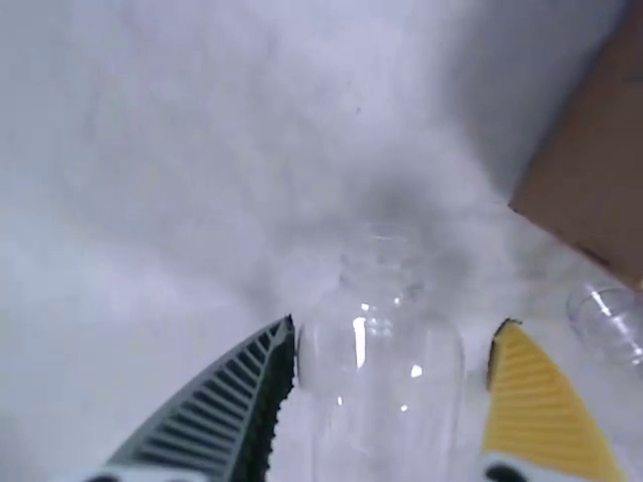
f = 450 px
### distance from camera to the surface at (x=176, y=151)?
approximately 11.5 cm

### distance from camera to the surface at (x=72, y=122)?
approximately 11.2 cm

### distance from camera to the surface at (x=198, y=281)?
approximately 12.9 cm

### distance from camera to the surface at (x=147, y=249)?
approximately 12.5 cm

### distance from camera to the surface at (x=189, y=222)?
approximately 12.2 cm

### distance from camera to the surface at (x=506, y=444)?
approximately 8.3 cm

